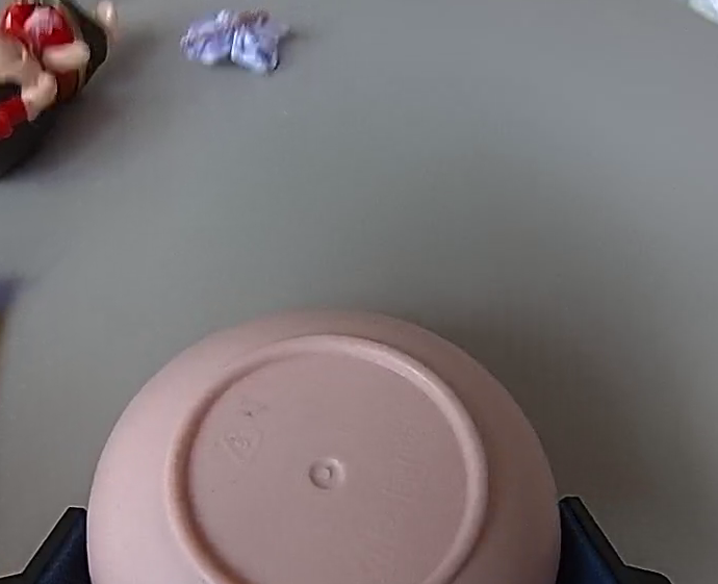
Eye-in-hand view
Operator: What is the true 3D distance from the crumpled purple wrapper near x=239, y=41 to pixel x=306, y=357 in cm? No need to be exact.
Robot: About 17 centimeters.
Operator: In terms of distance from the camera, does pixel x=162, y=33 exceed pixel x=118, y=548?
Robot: Yes.
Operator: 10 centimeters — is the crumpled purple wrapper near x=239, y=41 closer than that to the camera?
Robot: No.
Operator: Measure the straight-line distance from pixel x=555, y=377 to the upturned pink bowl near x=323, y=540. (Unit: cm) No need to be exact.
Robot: About 9 centimeters.
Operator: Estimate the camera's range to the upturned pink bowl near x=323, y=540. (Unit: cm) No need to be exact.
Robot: About 8 centimeters.
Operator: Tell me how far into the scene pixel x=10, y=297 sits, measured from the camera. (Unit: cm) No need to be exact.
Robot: About 16 centimeters.
